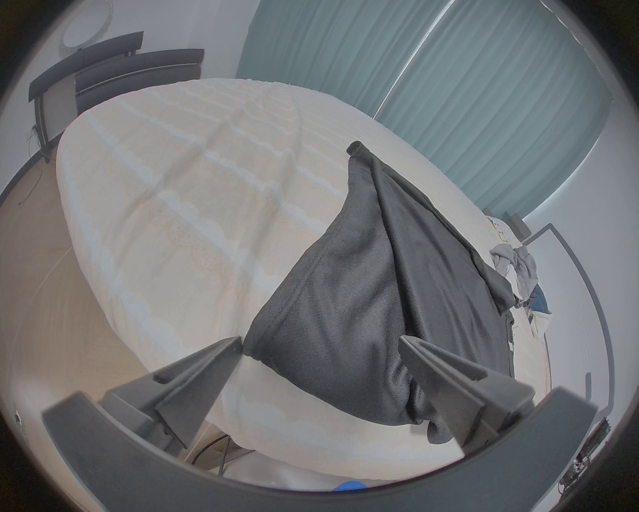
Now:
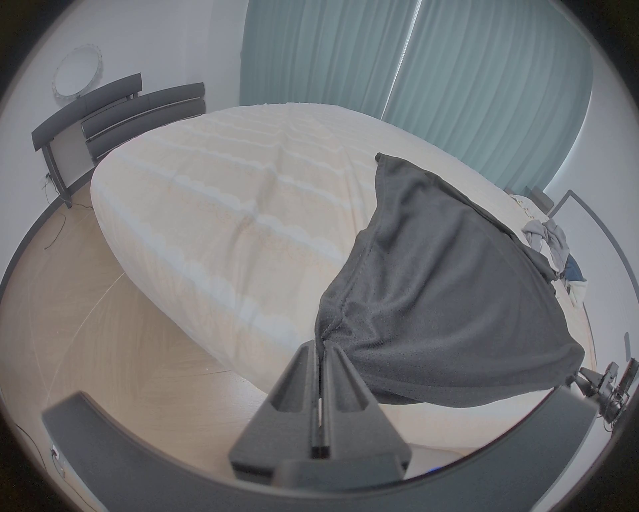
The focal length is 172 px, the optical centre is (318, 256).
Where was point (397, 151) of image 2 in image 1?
[371, 147]
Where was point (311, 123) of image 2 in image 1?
[283, 104]
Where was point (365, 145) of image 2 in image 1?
[333, 134]
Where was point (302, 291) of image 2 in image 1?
[164, 272]
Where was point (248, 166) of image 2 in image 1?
[181, 139]
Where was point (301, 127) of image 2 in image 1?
[267, 106]
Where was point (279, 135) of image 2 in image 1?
[237, 110]
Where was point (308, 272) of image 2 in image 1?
[178, 254]
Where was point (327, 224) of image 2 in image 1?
[226, 205]
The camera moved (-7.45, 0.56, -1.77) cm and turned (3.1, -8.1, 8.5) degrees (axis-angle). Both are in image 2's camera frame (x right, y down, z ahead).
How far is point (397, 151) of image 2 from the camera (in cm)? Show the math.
Match in image 1: (371, 147)
Lens distortion: too large to triangulate
Depth by eye ≈ 42.5 cm
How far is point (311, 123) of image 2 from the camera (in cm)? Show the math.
Match in image 1: (283, 104)
Lens distortion: too large to triangulate
Depth by eye ≈ 40.4 cm
